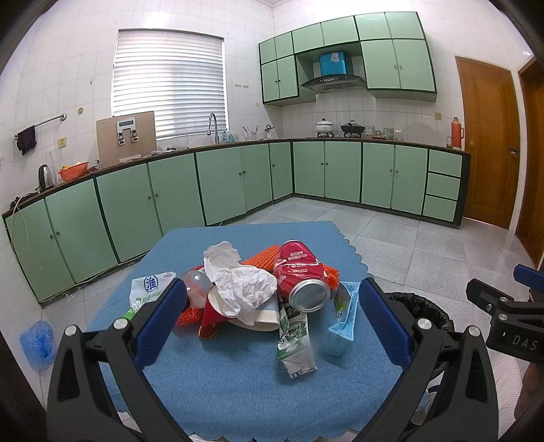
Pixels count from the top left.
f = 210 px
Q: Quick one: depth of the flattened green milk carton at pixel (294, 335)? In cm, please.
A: 22.6 cm.
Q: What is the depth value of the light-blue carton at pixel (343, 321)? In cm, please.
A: 23.1 cm.
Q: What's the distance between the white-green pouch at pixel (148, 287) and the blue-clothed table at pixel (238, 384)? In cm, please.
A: 24.5 cm.
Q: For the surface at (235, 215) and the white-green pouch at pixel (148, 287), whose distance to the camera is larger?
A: The surface at (235, 215).
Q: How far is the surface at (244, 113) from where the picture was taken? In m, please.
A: 2.460 m.
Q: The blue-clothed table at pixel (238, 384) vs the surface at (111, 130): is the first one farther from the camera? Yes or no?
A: No.
